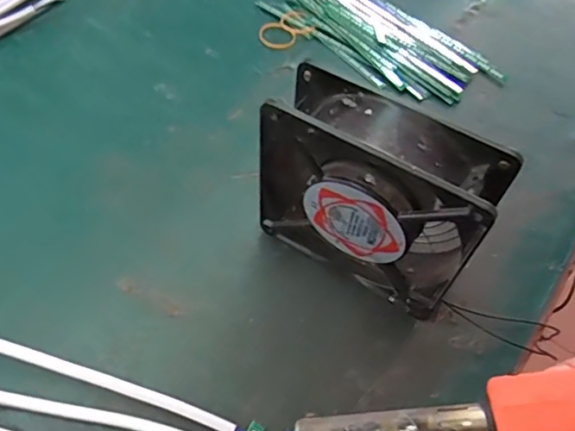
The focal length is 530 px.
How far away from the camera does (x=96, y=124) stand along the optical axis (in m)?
0.393

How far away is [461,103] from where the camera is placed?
1.385 ft

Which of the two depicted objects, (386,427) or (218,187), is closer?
(386,427)

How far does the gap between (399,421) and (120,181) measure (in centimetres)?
24.6

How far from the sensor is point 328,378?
11.77 inches

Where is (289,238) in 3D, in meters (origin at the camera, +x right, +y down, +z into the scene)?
(0.001, 0.015, 0.342)

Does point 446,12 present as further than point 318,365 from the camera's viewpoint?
Yes

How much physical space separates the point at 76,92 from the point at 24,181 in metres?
0.088

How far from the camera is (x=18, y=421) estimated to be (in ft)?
0.904

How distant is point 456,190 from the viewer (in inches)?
8.85

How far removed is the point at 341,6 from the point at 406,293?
0.283 m

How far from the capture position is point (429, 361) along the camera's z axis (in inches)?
12.15

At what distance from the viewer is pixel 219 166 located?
0.381 metres

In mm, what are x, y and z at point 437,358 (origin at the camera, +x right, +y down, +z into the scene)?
(88, 84, 310)

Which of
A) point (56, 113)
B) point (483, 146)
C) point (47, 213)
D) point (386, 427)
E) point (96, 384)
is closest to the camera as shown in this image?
point (386, 427)

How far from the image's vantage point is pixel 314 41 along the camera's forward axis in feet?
1.501

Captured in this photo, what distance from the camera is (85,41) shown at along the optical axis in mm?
446

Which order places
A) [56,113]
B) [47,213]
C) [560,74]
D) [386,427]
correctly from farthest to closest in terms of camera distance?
[560,74]
[56,113]
[47,213]
[386,427]

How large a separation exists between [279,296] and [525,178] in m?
0.201

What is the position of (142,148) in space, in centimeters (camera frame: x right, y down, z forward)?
(-10.6, -4.9, 38.7)

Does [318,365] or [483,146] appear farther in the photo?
[318,365]

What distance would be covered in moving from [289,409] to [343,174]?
0.132 m

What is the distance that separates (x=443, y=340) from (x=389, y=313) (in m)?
0.035
